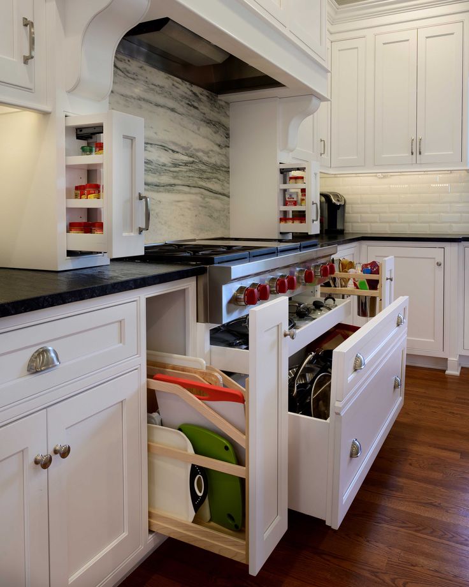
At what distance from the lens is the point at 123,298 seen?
140cm

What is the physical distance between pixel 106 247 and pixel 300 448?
0.82 meters

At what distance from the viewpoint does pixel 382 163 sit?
3.96 metres

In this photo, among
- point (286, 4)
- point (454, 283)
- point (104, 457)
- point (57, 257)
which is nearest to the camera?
point (104, 457)

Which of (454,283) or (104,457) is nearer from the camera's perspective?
(104,457)

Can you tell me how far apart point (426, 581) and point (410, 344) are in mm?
2310

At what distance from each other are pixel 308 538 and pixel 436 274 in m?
2.31

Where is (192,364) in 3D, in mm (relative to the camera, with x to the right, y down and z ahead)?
(-124, 207, 1607)

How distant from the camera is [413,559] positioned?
162 centimetres

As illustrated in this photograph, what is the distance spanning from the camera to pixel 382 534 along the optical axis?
175 centimetres

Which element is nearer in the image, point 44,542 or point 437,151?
point 44,542

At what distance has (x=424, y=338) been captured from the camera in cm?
365

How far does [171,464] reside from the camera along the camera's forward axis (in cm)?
154

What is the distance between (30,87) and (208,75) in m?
1.34

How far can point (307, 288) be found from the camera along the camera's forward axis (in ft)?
8.01

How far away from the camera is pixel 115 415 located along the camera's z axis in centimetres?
140

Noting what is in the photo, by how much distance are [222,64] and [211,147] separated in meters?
0.54

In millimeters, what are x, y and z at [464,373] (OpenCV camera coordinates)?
(1495, 519, 3557)

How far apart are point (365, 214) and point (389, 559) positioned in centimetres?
307

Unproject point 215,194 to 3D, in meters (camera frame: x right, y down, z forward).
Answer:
(-0.11, -0.56, 3.07)

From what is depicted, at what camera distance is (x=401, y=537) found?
1737 mm

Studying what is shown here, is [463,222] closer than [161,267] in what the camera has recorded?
No

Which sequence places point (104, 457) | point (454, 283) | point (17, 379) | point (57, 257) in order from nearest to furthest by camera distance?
point (17, 379) → point (104, 457) → point (57, 257) → point (454, 283)
